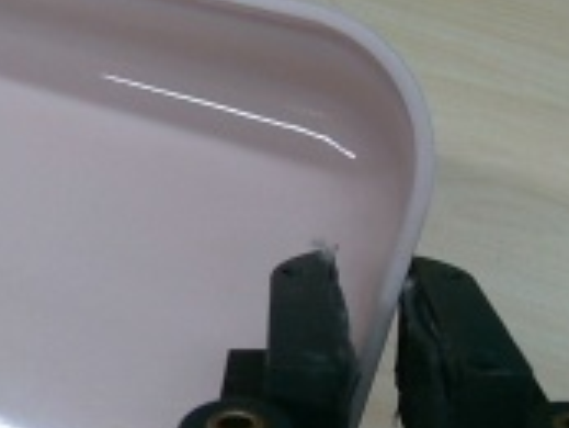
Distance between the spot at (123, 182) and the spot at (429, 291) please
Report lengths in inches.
4.9 in
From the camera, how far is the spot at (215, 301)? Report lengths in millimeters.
193 mm
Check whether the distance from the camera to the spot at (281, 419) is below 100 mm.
yes
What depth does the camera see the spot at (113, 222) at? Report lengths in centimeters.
20.7 cm
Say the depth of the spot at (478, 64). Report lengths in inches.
10.7 in
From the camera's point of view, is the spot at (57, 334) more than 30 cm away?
no
